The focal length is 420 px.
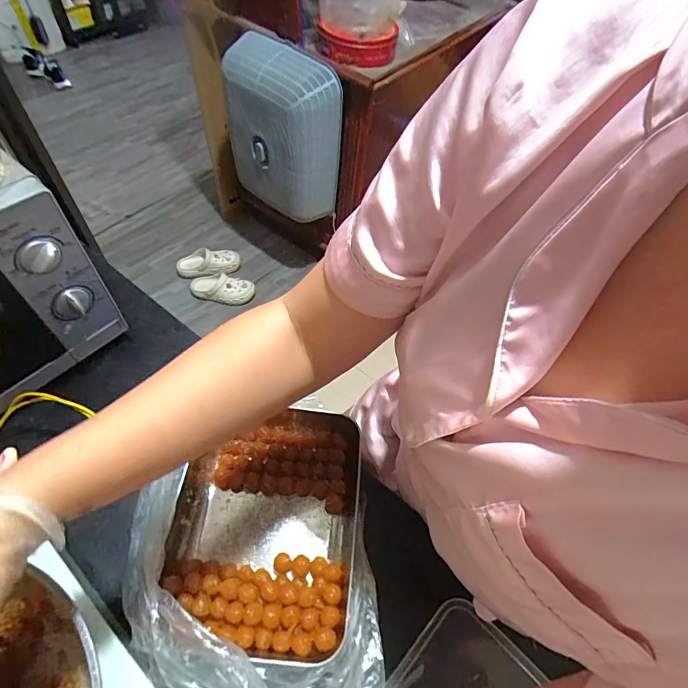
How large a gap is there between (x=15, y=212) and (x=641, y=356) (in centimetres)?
51.2

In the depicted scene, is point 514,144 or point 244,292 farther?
point 244,292

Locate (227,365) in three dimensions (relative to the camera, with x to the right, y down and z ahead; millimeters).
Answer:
(-85, 16, 305)

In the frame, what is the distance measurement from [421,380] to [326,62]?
1.156 m

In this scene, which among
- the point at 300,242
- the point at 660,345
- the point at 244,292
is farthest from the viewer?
the point at 300,242

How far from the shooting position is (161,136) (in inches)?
90.30

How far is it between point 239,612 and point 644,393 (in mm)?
407

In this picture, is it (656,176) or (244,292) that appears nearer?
(656,176)

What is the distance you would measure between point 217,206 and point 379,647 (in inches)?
78.97

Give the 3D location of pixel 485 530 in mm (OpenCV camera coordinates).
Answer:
(81, 107, 241)

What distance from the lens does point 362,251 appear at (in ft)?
0.862

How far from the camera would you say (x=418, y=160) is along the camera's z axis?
239 millimetres

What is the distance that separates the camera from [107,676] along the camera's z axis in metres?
0.360

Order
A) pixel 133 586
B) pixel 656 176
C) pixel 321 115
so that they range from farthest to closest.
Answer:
pixel 321 115 > pixel 133 586 > pixel 656 176

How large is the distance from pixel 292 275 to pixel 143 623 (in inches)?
61.91

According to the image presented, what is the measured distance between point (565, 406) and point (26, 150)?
903 mm

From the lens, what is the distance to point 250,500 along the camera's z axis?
1.646ft

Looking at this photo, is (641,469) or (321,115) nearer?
(641,469)

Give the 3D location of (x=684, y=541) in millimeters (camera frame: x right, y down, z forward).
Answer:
(138, 80, 170)

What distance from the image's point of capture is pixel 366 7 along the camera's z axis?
109.7cm

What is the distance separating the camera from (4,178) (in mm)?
416

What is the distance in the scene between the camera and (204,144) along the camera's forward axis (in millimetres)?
2364

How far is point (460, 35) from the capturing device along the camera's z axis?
4.361ft
